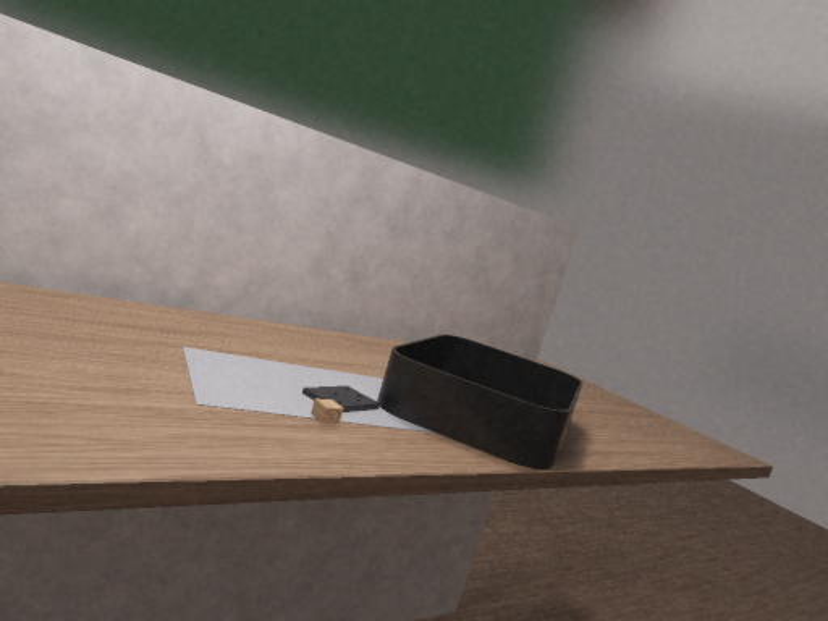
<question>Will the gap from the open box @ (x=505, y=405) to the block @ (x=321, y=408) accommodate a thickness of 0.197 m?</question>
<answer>no</answer>
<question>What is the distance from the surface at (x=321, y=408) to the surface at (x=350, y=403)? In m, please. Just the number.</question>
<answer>0.083</answer>
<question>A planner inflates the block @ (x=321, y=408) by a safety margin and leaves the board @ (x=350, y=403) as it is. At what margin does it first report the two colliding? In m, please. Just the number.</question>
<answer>0.014</answer>
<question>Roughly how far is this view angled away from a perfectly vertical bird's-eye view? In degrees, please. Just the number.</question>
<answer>83</answer>
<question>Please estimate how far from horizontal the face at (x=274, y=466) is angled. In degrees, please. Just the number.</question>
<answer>0</answer>
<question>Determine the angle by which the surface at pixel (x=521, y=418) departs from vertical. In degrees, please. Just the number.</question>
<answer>0</answer>
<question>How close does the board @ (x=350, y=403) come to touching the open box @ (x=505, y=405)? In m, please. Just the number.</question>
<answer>0.008</answer>
